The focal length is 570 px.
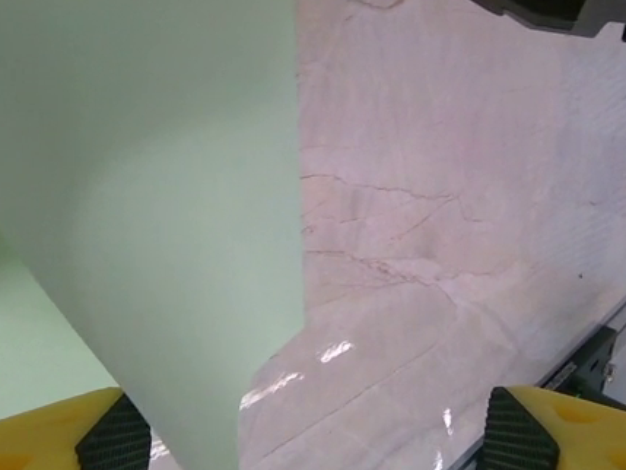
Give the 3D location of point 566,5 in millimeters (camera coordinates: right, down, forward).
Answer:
(49, -44, 107)

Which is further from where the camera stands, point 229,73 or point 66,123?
point 229,73

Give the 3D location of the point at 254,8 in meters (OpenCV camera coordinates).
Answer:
(-0.014, -0.054, 0.134)

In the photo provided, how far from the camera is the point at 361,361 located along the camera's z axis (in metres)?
0.218

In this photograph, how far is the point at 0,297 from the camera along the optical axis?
0.373ft

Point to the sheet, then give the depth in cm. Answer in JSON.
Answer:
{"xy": [99, 139], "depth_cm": 11.8}

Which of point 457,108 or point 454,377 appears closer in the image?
point 457,108

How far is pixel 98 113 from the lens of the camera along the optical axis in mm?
115

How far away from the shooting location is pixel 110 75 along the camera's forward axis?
0.115m

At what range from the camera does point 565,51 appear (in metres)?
0.264

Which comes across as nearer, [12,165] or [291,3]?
[12,165]

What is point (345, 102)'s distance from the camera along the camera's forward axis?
0.548 ft

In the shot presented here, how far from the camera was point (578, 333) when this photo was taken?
0.420 meters

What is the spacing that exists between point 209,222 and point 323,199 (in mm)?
41

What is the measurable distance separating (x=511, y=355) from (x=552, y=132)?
5.17 inches

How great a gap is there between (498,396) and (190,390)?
94 mm

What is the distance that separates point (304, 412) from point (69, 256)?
0.109 metres

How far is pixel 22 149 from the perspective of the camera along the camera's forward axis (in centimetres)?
10.7
